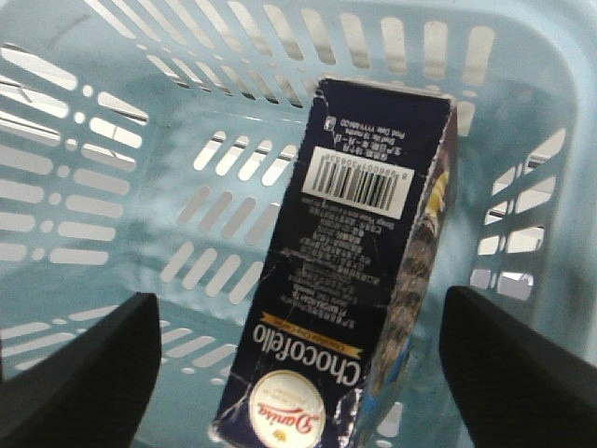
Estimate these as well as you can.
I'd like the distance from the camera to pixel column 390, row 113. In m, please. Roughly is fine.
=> That's 0.14 metres.
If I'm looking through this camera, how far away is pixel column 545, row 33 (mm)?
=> That's 148 millimetres.
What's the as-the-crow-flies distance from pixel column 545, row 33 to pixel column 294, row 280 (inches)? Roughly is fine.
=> Straight line: 4 inches.
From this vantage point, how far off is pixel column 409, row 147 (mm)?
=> About 137 millimetres from the camera.
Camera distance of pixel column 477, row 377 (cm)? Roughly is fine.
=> Pixel column 477, row 377 sits about 10 centimetres away.
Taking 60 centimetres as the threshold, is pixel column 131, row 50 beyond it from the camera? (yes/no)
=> No
